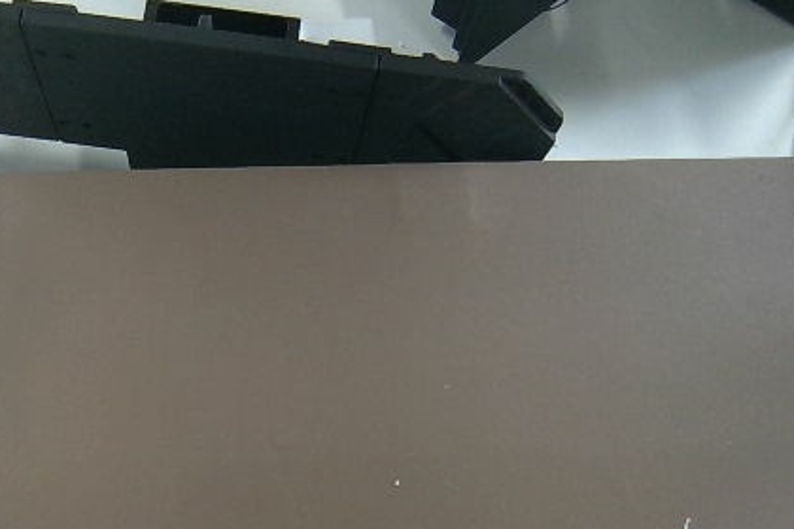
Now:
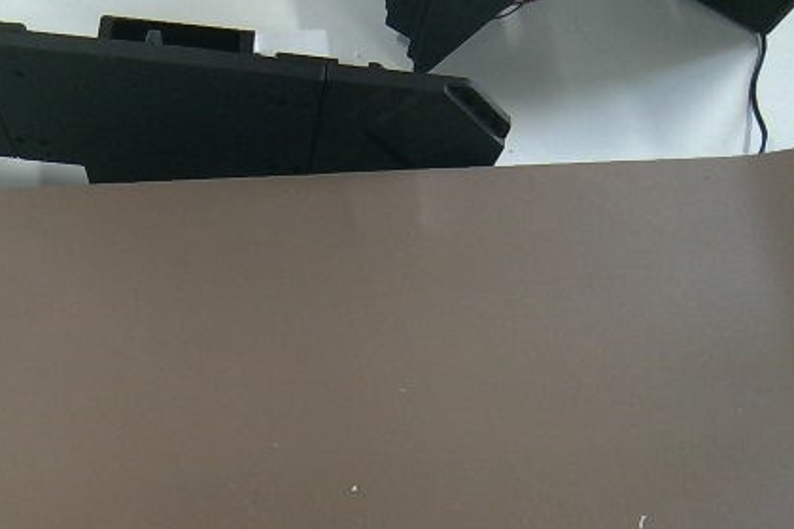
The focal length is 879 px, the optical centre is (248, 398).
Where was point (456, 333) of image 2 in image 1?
[502, 329]
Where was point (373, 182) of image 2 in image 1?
[421, 174]
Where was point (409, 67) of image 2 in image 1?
[455, 58]
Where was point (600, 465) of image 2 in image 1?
[645, 466]
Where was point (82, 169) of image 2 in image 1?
[123, 154]
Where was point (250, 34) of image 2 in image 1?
[296, 22]
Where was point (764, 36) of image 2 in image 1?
out of view
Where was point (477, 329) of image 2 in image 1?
[523, 325]
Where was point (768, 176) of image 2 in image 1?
out of view
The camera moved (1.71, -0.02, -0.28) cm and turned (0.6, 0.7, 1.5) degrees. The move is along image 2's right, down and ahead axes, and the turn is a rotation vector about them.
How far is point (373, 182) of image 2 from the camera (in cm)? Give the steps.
Same point in image 1: (421, 174)
Lens distortion: small
Corrected for the turn = (421, 174) rotated by (-0.6, -0.7, -1.5) degrees = (404, 180)
Disparity in x = 404 - 373 = 31 px
Pixels from centre = 404 - 248 = 156 px
Depth = (focal length · move right - pixels from centre · move ahead) / disparity = (879 · 1.71 - 156 · (-0.28)) / 31 = (1503.09 - (-43.68)) / 31 = 1546.77 / 31 = 49.9 cm
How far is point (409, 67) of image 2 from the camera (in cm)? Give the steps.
Same point in image 1: (455, 58)
Lens distortion: small
Corrected for the turn = (455, 58) rotated by (-0.6, -0.7, -1.5) degrees = (434, 64)
Disparity in x = 434 - 409 = 25 px
Pixels from centre = 434 - 248 = 186 px
Depth = (focal length · move right - pixels from centre · move ahead) / disparity = (879 · 1.71 - 186 · (-0.28)) / 25 = (1503.09 - (-52.08)) / 25 = 1555.17 / 25 = 62.2 cm
